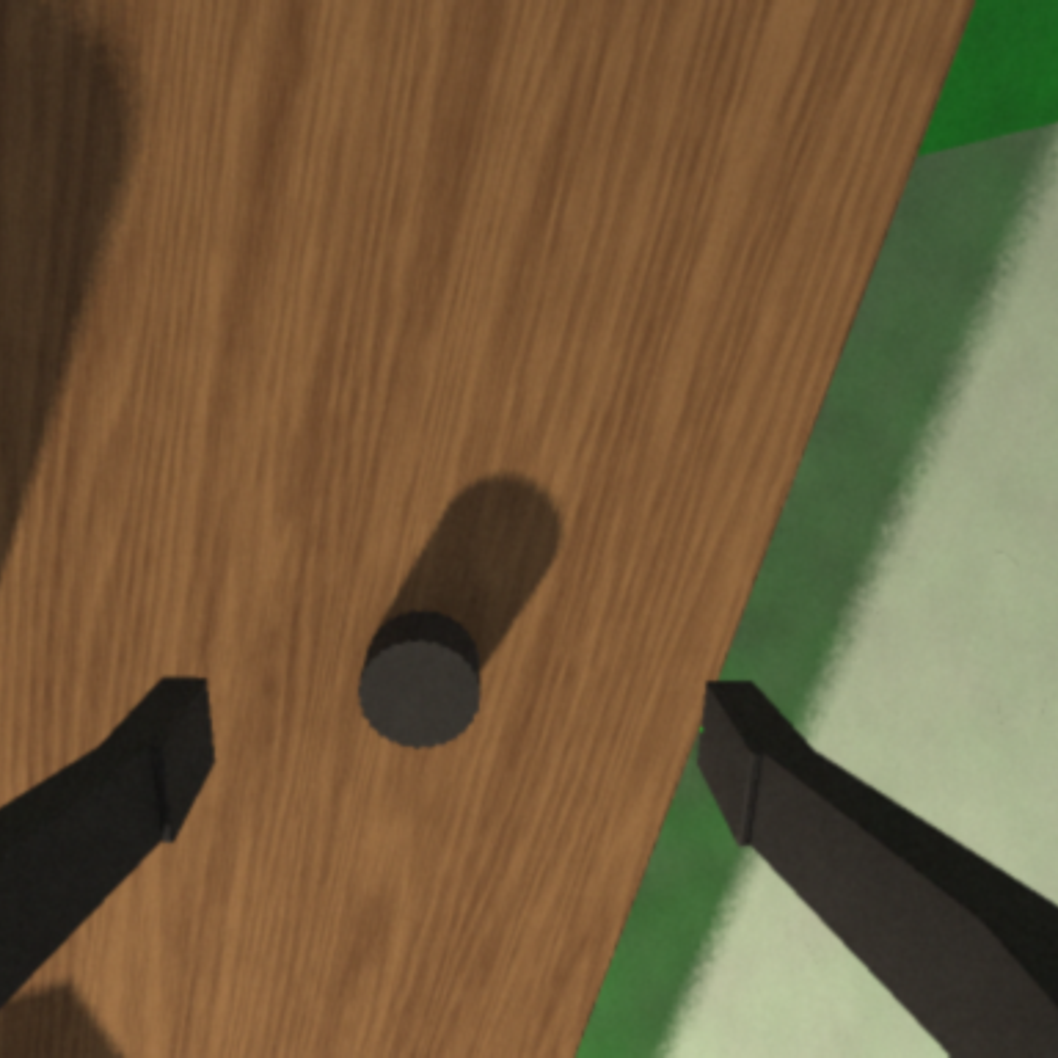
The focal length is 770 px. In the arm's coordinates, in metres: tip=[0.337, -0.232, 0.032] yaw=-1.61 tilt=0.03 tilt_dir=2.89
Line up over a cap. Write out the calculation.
Cap: pixel (420, 679)
Where the gripper would land: (458, 566)
Error right in the image ≈ -0.011 m
Error up in the image ≈ -0.028 m
Image right, in the arm's axes = (cos(yaw), sin(yaw)) = (cos(-1.61), sin(-1.61)) = (-0.039, -0.999)
Image up, in the arm's axes = (-sin(yaw), cos(yaw)) = (0.999, -0.039)
Move = error right * image right + error up * image up = -0.011 * (-0.039, -0.999) + (-0.028) * (0.999, -0.039) = (-0.028, 0.012) m
Target = tip + move = (0.337, -0.232) + (-0.028, 0.012) = (0.309, -0.220) m
Distance to move = sqrt((-0.028)^2 + 0.012^2) = 0.030 m
Already lined up (within 0.02 m)? 0.030 >= 0.02, so no
